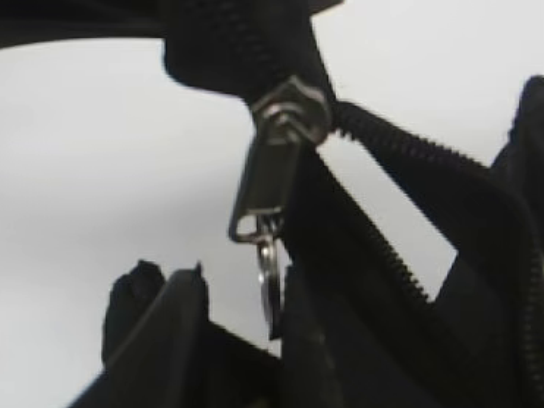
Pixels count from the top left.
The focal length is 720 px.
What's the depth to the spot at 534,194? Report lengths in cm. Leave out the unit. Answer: 13.4
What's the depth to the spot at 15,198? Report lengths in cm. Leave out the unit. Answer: 36.8
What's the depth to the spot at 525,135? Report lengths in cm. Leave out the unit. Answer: 13.5
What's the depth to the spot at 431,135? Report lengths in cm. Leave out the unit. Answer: 35.1
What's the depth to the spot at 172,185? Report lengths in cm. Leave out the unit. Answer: 35.8
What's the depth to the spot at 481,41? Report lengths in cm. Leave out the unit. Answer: 37.9
